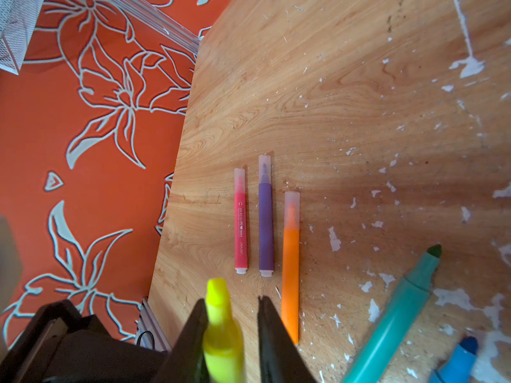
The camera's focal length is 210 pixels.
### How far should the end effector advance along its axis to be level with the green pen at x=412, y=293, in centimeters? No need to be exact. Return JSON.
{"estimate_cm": 3}

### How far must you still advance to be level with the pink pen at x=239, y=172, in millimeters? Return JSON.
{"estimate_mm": 228}

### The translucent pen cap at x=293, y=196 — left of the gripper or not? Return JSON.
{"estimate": false}

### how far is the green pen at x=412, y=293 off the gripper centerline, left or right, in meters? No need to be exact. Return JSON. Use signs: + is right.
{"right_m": 0.11}

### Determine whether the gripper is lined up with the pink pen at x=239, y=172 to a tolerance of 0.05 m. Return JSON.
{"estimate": true}

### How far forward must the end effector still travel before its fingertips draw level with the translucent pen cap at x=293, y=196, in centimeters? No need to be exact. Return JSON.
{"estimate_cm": 13}

